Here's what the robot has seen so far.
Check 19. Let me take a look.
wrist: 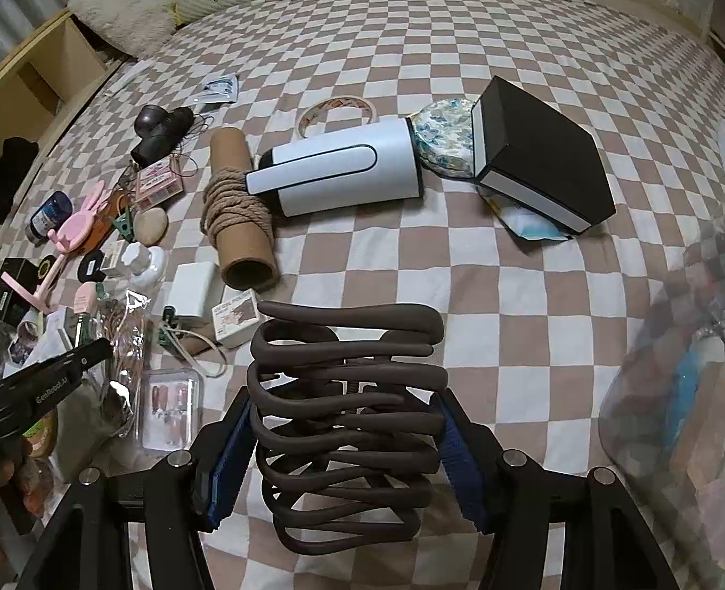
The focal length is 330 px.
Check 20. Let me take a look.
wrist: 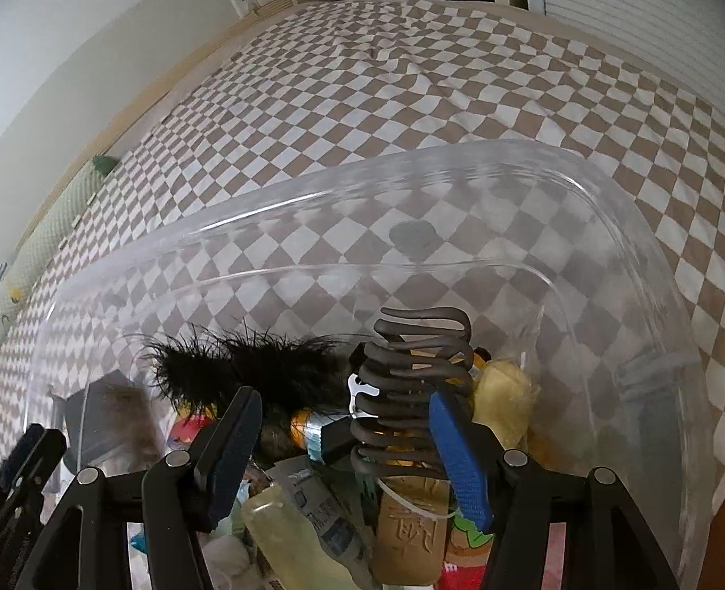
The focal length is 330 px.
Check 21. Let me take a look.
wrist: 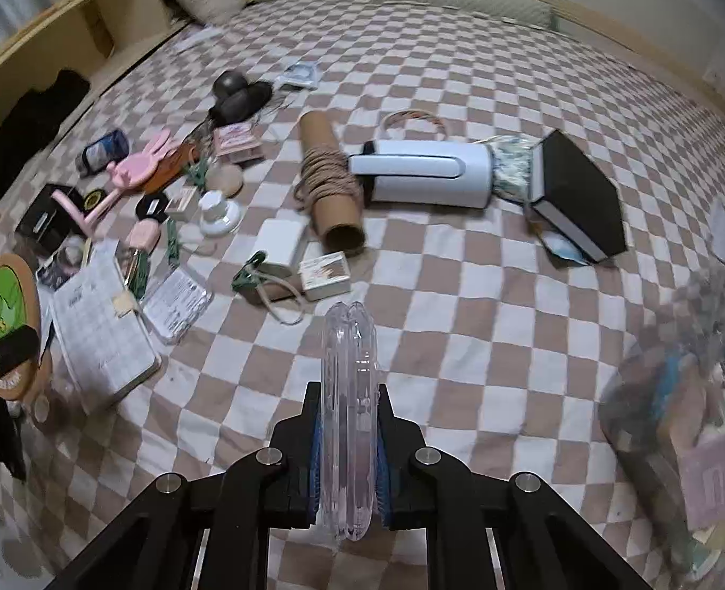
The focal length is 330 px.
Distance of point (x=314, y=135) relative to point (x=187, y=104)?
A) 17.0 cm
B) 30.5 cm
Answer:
B)
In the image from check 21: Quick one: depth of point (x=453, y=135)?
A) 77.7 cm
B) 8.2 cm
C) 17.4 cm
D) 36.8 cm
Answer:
D)
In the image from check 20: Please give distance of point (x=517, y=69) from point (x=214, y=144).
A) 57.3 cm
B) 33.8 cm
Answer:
A)
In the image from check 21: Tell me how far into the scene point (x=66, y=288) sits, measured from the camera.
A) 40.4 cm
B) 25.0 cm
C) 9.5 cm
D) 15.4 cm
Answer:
B)
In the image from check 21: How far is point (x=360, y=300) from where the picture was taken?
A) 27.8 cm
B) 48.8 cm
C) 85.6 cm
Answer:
A)
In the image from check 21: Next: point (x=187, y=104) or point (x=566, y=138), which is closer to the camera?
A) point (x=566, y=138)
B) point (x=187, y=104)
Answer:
A)
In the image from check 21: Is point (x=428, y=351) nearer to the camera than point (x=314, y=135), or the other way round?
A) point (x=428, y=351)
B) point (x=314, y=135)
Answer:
A)
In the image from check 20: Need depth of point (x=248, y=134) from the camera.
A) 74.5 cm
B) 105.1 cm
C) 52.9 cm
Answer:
C)
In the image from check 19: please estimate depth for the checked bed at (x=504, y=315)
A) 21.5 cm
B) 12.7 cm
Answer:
A)
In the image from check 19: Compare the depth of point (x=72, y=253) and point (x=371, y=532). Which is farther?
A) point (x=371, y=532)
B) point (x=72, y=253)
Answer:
B)
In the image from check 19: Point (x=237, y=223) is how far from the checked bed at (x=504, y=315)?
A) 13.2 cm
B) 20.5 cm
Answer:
B)
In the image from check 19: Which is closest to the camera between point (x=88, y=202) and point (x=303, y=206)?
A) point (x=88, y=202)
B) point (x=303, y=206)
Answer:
B)
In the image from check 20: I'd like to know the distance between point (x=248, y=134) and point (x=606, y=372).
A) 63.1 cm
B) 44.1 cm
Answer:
A)
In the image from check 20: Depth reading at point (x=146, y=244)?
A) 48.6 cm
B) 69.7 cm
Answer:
A)
